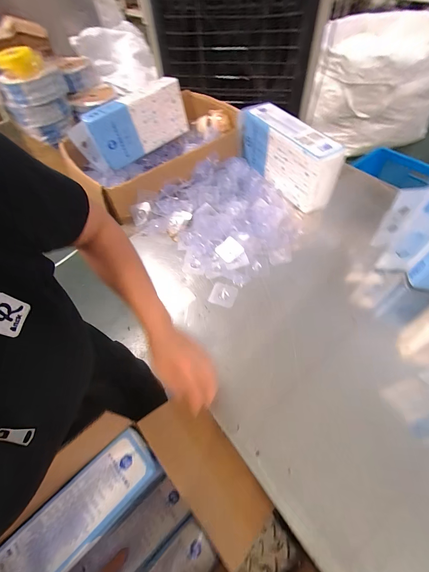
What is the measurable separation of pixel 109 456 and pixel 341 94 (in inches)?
93.91

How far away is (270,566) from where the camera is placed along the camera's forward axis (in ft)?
1.884

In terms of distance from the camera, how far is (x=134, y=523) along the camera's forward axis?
495 millimetres

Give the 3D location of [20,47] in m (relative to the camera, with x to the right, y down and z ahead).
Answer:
(-1.197, -1.469, 1.583)

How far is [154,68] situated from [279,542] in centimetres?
305.9

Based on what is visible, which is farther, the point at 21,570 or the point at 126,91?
the point at 126,91

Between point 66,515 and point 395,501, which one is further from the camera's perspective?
point 395,501

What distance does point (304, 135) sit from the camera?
2.098ft

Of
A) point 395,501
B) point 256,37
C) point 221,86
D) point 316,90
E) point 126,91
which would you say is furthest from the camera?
point 126,91

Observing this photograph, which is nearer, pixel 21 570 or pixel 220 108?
pixel 21 570

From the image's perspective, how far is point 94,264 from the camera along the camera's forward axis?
0.394 meters

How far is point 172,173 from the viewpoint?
27.77 inches

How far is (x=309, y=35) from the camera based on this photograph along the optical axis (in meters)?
0.890

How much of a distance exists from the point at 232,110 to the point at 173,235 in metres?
0.497

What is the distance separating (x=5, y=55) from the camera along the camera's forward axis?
1.614 meters

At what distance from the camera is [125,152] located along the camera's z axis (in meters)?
0.819

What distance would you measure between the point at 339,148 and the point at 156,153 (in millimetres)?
601

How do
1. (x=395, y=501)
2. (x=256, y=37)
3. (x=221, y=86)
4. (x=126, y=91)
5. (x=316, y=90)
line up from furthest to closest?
(x=126, y=91)
(x=316, y=90)
(x=221, y=86)
(x=256, y=37)
(x=395, y=501)

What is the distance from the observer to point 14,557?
37.1cm

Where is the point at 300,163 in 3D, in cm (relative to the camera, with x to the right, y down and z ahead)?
(21.3, -30.3, 63.7)

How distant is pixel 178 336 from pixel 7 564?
399mm

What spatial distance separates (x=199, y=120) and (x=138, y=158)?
0.830ft

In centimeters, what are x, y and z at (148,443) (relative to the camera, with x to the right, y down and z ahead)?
(-11.5, 27.5, 44.9)
